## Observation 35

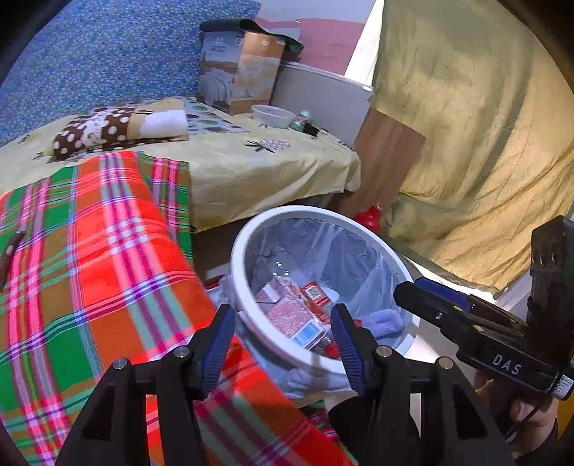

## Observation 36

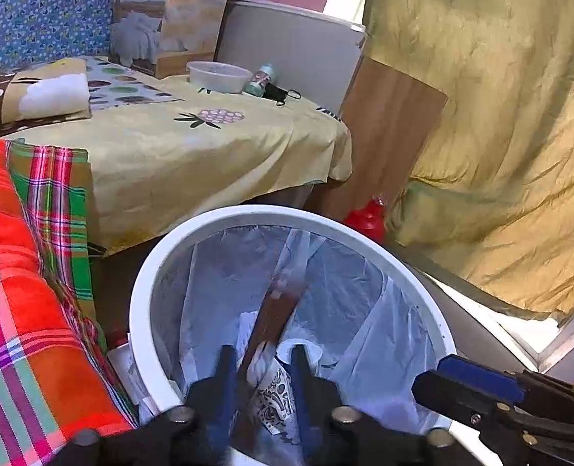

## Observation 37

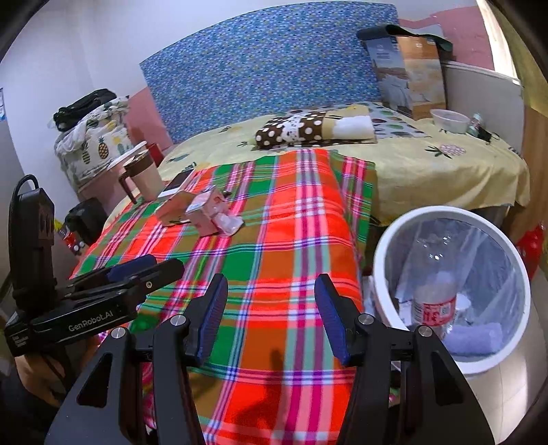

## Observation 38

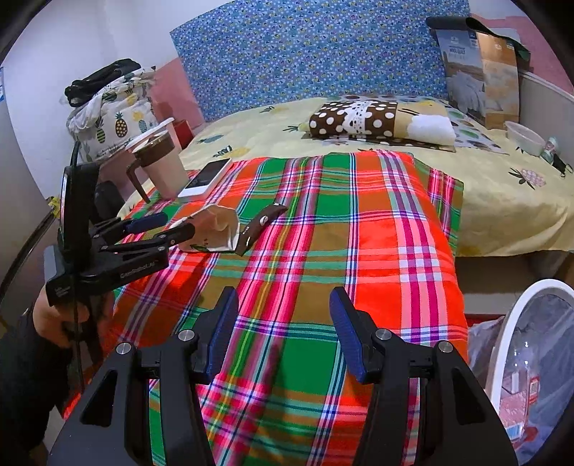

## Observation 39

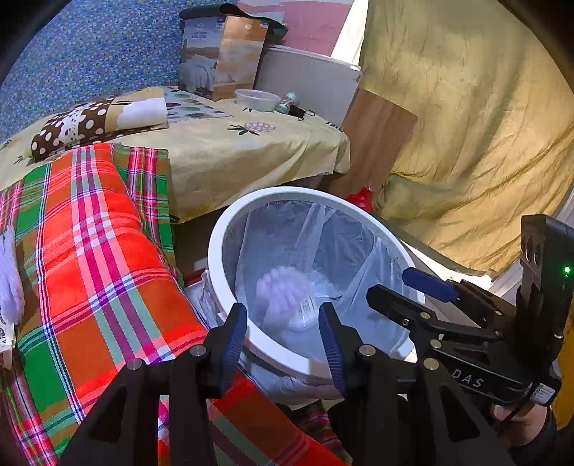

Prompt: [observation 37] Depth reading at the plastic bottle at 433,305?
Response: 12.0cm.

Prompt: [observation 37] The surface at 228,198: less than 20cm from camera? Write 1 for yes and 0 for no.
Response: 0

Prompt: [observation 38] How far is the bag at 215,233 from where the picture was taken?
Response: 18.6cm.

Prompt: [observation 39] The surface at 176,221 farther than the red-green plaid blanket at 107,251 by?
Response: 35.1cm.

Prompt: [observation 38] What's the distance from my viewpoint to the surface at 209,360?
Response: 6.4cm.

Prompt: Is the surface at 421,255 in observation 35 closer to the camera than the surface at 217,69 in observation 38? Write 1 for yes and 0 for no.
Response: 0

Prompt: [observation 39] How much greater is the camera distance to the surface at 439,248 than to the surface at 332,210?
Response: 54.6cm.

